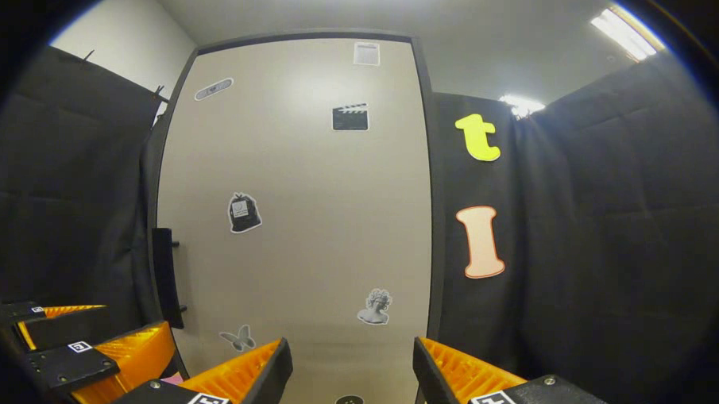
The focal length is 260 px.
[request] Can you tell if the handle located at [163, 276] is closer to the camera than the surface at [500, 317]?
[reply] yes
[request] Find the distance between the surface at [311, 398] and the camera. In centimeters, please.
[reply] 24.3 centimeters
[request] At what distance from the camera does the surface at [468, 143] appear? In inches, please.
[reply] 39.7 inches
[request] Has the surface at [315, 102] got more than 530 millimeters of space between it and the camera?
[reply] no
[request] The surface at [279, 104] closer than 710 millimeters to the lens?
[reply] yes
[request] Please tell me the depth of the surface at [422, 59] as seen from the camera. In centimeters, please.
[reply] 31.8 centimeters
